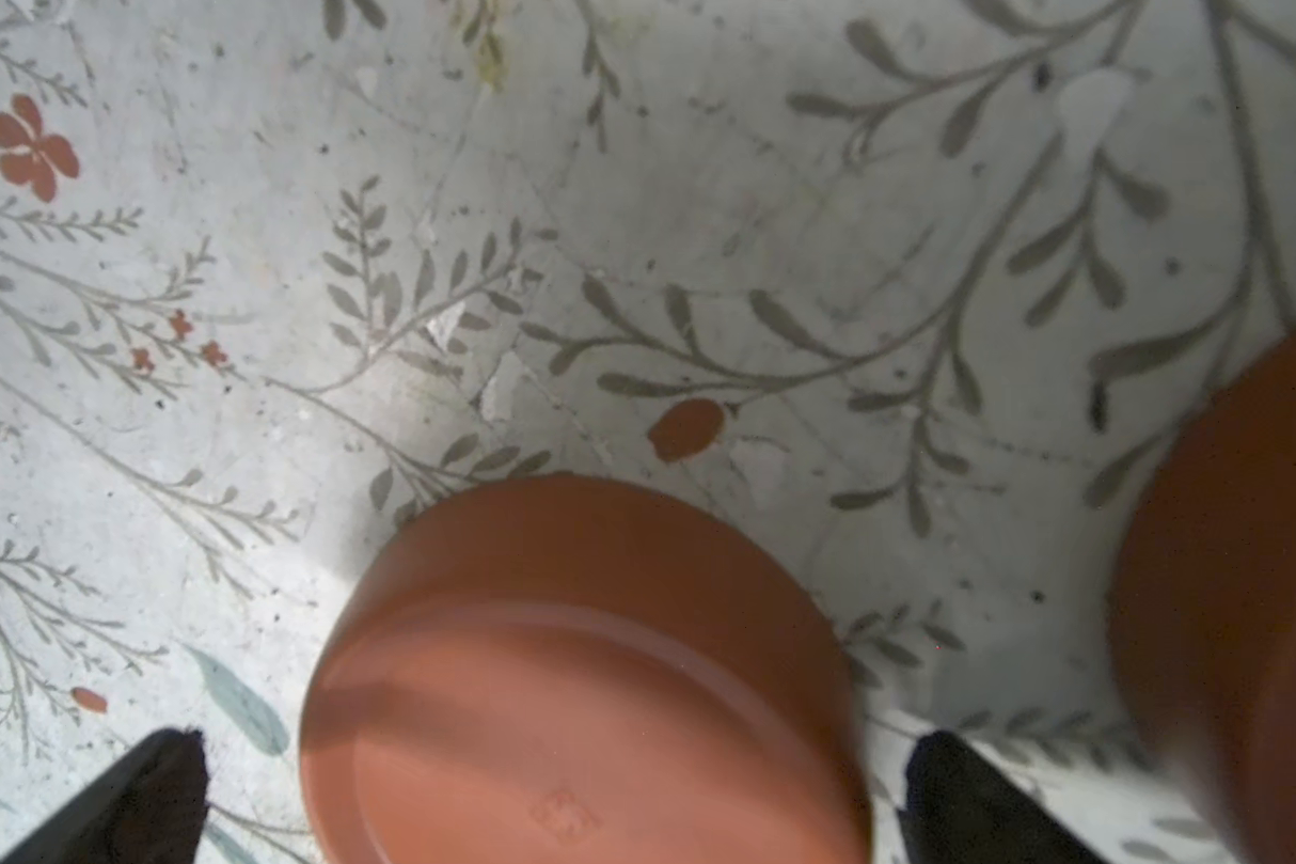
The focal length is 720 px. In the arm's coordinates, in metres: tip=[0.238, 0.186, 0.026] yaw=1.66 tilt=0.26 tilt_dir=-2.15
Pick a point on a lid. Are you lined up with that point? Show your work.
Lid: pixel (600, 807)
Going straight down, the gripper lands at: (564, 774)
Error right in the picture ≈ 0.006 m
Error up in the picture ≈ -0.002 m
Picture right, in the arm's axes = (cos(yaw), sin(yaw)) = (cos(1.66), sin(1.66)) = (-0.089, 0.996)
Picture up, in the arm's axes = (-sin(yaw), cos(yaw)) = (-0.996, -0.089)
Move = error right × picture right + error up × picture up = 0.006 × (-0.089, 0.996) + (-0.002) × (-0.996, -0.089) = (0.001, 0.006) m
Target = tip + move = (0.238, 0.186) + (0.001, 0.006) = (0.239, 0.192) m
Length of the move = √(0.001² + 0.006²) = 0.006 m
Lined up (within 0.02 m)? 0.006 < 0.02, so yes
